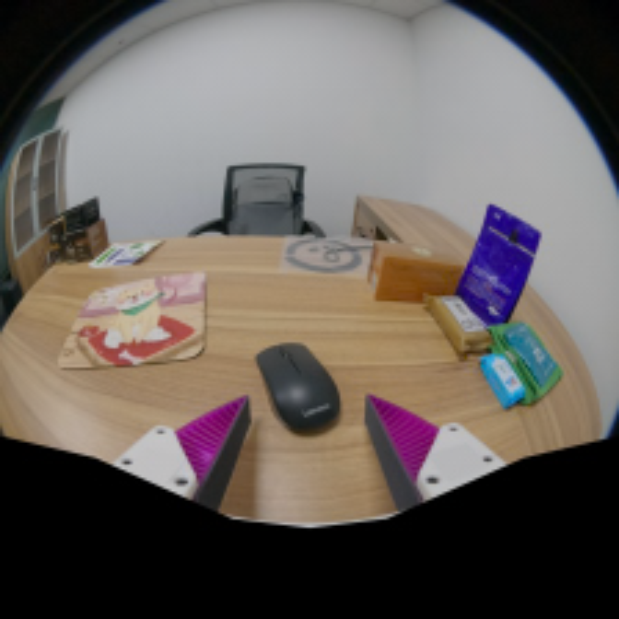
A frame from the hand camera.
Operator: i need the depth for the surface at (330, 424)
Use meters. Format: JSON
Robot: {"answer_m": 0.204}
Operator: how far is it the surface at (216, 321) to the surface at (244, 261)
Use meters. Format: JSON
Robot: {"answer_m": 0.181}
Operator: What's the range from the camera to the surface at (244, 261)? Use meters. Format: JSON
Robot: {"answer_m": 0.451}
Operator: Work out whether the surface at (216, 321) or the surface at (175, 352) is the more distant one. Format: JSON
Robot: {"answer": "surface at (216, 321)"}
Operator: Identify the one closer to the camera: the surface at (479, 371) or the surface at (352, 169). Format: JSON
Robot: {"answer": "surface at (479, 371)"}
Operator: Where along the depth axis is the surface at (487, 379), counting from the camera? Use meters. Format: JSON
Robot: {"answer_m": 0.244}
